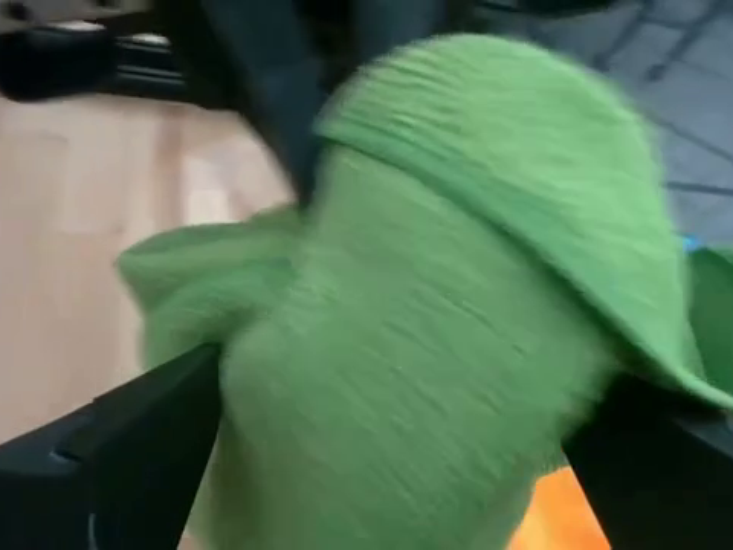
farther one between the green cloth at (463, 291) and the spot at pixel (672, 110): the spot at pixel (672, 110)
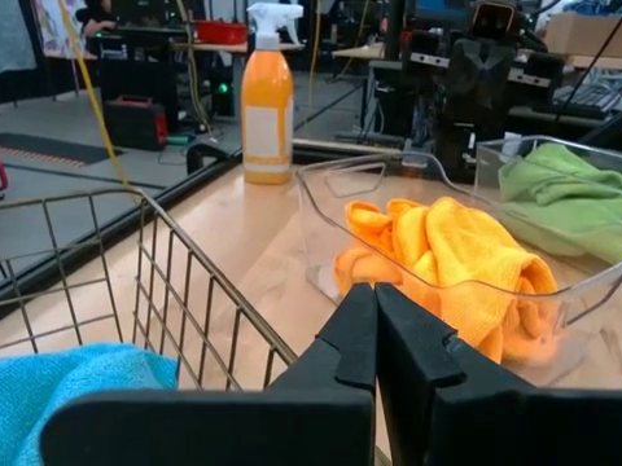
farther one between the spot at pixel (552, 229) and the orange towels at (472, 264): the spot at pixel (552, 229)
